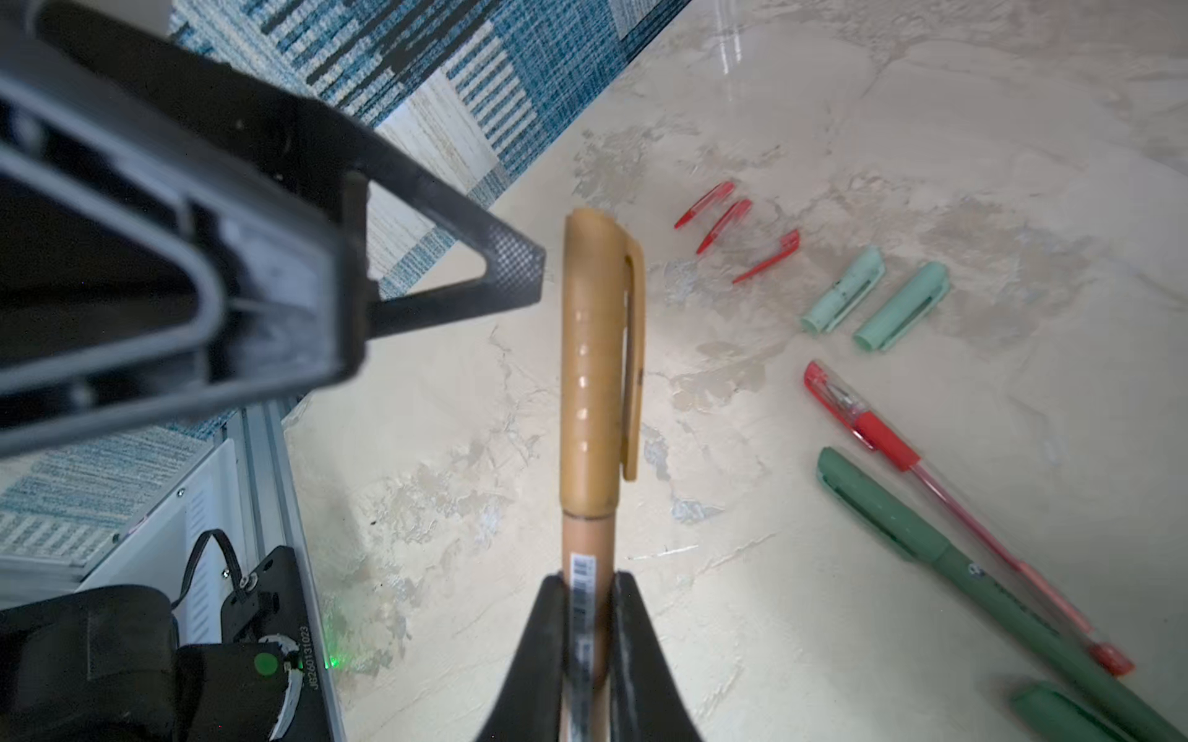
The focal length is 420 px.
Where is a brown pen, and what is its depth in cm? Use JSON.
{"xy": [604, 256], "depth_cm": 8.0}
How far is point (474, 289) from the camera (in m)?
0.116
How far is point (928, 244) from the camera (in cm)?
24.6
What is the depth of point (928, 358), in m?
0.220
